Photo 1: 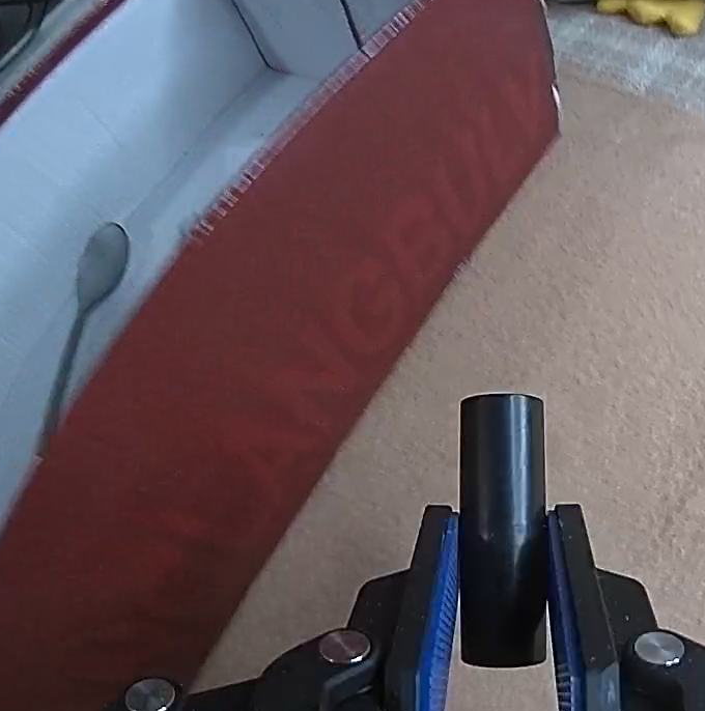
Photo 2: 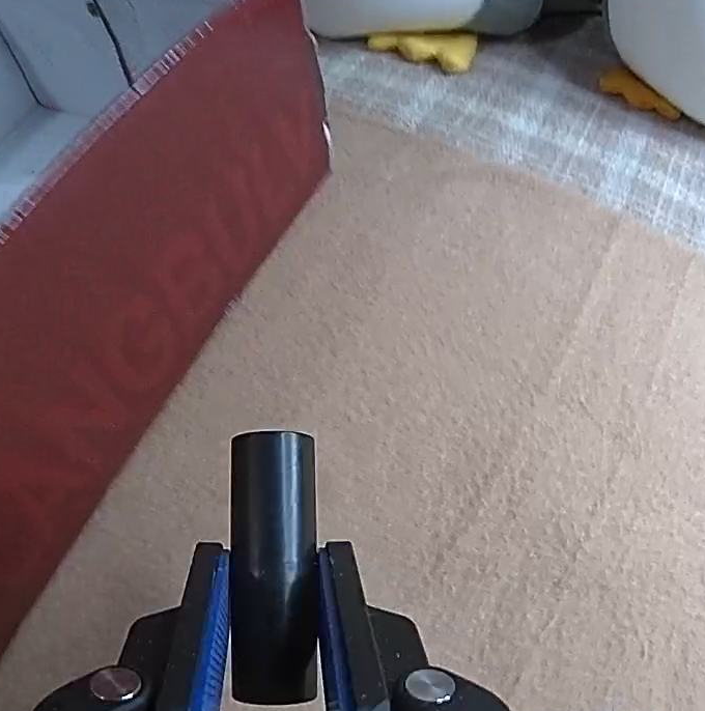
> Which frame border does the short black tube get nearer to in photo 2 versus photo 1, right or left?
Left
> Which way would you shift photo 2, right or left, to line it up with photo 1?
Right
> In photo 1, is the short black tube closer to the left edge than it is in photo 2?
No
